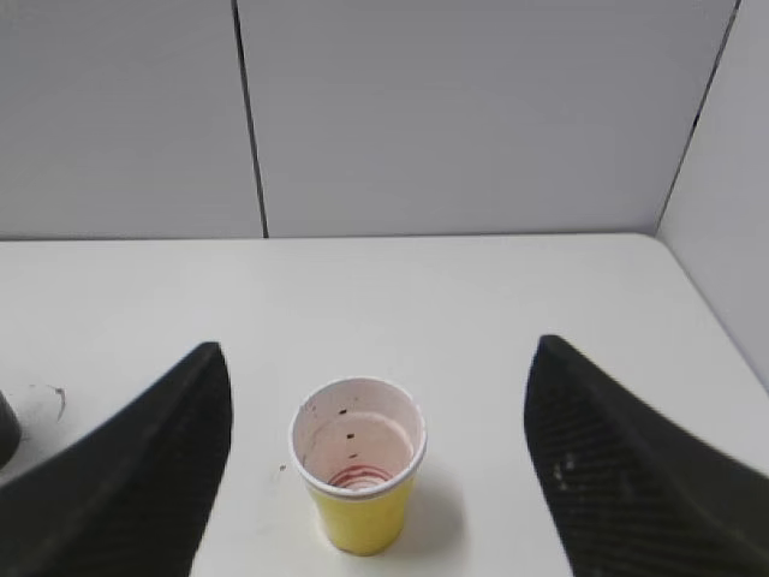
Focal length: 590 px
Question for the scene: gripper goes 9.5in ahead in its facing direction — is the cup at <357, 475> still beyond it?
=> nope
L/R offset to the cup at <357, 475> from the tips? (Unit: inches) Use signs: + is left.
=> 0.5
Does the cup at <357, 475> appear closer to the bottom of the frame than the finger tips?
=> yep
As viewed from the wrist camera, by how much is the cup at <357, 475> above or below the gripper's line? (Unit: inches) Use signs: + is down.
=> 7.4
